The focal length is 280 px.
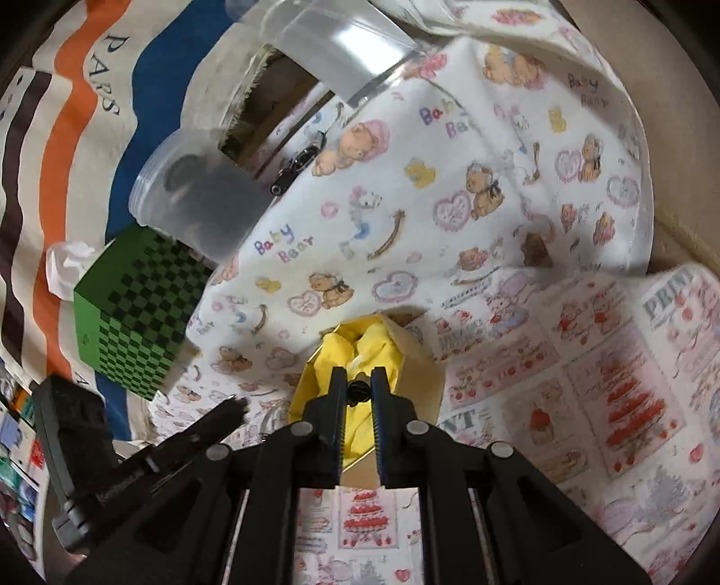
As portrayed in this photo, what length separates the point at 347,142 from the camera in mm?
131

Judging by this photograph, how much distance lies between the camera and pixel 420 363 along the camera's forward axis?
156 mm

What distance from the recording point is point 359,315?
22.1 centimetres

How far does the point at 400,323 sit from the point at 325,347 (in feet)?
0.212

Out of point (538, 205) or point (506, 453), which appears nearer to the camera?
point (506, 453)

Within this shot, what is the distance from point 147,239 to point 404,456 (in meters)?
0.340

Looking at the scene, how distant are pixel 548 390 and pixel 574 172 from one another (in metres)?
0.149

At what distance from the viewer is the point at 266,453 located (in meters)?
0.065

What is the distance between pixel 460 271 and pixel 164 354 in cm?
27.4

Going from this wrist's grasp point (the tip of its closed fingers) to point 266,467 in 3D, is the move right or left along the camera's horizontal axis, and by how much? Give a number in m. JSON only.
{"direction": "left", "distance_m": 0.025}

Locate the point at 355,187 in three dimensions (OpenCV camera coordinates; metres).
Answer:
(-0.001, -0.065, 0.146)

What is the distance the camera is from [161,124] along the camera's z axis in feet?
0.570

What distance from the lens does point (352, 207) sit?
0.153 meters

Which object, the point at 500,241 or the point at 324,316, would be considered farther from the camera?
the point at 324,316

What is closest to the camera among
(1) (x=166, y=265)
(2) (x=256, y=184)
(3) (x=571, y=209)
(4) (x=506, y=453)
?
(4) (x=506, y=453)

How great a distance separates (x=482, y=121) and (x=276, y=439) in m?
0.166

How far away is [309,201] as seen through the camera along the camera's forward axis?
152 mm

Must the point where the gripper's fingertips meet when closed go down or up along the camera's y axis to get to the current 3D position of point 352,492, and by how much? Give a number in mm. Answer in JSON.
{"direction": "down", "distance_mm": 100}

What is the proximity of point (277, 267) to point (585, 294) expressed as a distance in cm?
20.2

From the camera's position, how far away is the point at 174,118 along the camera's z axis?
0.168 meters

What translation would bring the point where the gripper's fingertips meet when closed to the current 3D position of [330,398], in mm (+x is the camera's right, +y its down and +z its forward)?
(-11, -2, -33)

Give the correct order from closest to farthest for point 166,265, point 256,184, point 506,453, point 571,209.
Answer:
point 506,453
point 571,209
point 256,184
point 166,265

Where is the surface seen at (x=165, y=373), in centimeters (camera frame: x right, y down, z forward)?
(-21.2, 7.7, 24.2)

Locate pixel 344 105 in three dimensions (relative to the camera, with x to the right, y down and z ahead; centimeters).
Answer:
(-1.2, -17.2, 19.5)

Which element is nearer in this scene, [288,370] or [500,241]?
[500,241]

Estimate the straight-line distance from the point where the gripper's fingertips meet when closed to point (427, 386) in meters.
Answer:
0.048

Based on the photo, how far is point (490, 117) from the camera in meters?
0.107
